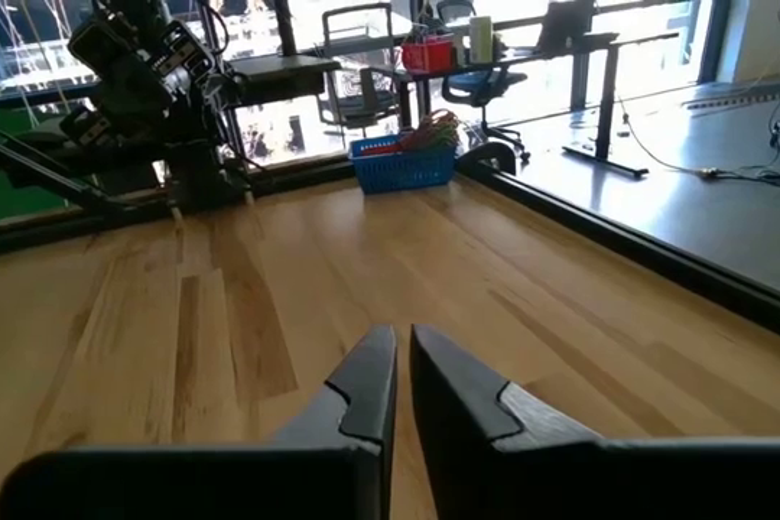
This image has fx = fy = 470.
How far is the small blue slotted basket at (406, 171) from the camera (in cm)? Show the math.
True span ≈ 14.4 cm
Edges: (354, 168), (454, 155)
Span in pixels = √((454 - 354)² + (168 - 155)²) = 101 px
Distance from the camera = focal length × true span / span in pixels = 470 × 14.4 / 101 = 67.0 cm
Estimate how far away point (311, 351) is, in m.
0.372
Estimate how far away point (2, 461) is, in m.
0.304
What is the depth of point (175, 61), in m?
0.517
